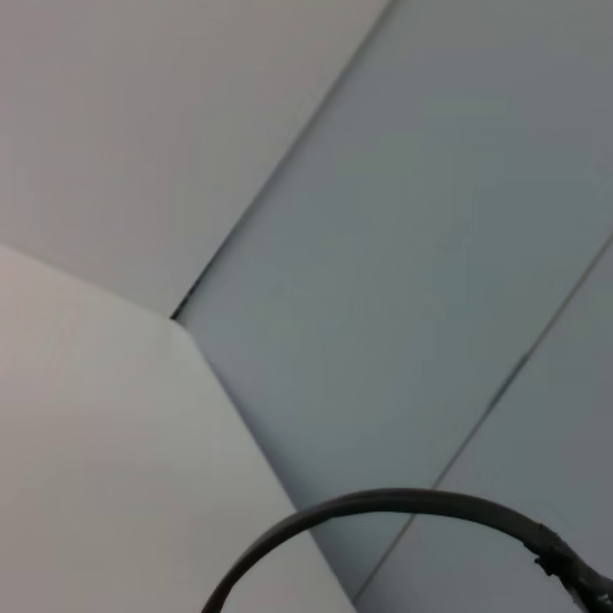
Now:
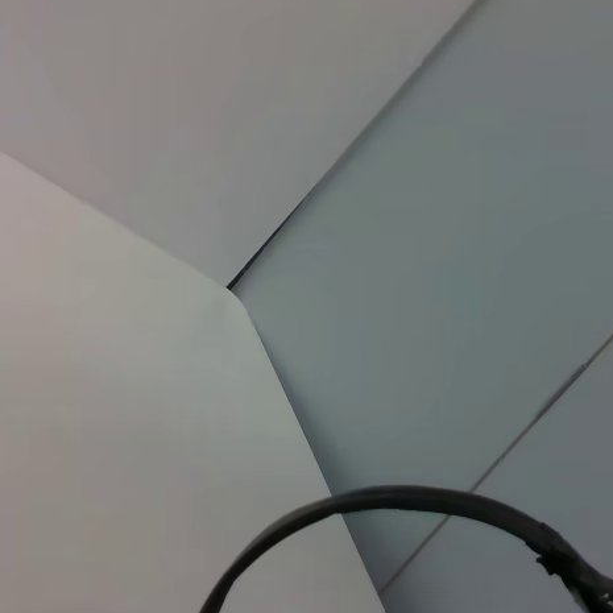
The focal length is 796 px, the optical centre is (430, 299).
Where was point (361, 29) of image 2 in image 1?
[278, 48]
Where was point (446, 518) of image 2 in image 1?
[410, 518]
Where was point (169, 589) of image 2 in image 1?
out of view
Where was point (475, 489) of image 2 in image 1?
[438, 486]
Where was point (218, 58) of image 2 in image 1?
[136, 89]
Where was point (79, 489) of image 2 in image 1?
[36, 531]
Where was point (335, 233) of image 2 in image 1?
[273, 252]
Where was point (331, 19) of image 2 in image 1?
[246, 40]
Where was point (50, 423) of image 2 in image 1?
[0, 469]
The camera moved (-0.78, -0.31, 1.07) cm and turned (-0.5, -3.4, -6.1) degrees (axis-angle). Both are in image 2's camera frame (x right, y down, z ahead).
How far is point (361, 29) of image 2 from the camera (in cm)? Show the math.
In image 1: (278, 48)
Lens distortion: small
Without the rotation = (278, 48) rotated by (0.5, 3.4, 6.1) degrees = (354, 30)
Parallax in x = 354 − 361 = -7 px, too small to triangulate
Estimated depth ≈ 73.7 cm
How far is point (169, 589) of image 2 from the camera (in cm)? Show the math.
In image 1: out of view, so can't triangulate
Estimated depth ≈ 38.1 cm
